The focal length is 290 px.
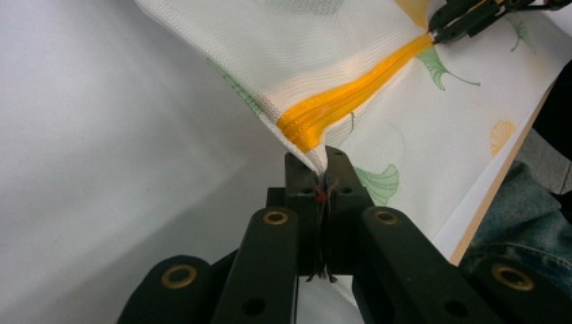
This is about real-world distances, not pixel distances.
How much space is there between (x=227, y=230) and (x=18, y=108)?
8.9cm

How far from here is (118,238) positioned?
105 millimetres

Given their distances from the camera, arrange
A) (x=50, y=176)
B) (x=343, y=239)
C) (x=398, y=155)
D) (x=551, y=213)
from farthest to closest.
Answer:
(x=551, y=213)
(x=398, y=155)
(x=50, y=176)
(x=343, y=239)

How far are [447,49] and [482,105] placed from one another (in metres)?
0.051

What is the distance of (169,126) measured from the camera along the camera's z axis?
0.417 feet

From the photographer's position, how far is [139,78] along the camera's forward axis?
0.129m

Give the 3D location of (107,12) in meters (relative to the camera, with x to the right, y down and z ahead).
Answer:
(-0.082, -0.069, 0.134)

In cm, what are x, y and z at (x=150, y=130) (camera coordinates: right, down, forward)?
(-5.7, -1.4, 12.3)

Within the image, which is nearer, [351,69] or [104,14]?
[104,14]

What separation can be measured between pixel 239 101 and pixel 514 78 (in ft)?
0.806

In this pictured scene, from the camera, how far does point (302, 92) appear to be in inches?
5.70

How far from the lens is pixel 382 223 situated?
69 millimetres

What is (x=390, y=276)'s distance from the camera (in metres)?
0.055

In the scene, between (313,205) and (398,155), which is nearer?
(313,205)

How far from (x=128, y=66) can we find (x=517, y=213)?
1.082 ft

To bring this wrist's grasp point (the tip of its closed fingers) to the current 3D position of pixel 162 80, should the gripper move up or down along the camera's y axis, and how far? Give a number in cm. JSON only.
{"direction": "up", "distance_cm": 4.5}

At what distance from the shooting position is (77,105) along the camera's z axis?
0.115 metres

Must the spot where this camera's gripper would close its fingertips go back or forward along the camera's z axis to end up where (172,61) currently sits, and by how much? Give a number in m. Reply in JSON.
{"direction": "forward", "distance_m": 0.024}

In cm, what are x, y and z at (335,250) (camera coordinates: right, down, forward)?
(1.3, 2.4, 8.0)

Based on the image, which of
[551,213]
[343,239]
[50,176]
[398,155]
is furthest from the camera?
[551,213]

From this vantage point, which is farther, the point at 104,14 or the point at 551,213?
the point at 551,213

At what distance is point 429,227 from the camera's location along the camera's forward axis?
158 millimetres

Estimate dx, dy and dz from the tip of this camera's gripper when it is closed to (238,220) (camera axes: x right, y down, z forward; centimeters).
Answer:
(-3.0, 1.7, 1.1)

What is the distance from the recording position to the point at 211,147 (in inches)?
5.16

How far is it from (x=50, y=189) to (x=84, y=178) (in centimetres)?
1.0

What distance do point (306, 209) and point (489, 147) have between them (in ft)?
0.588

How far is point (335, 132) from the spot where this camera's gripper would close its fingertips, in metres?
0.045
